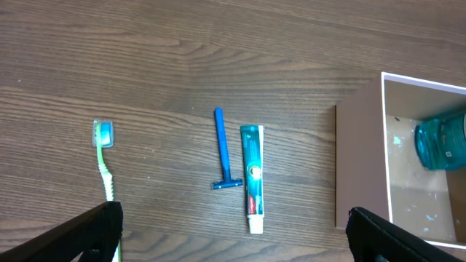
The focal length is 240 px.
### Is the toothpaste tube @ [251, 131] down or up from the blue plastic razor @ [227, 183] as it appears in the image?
Up.

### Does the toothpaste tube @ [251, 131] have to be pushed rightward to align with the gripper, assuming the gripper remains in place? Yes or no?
No.

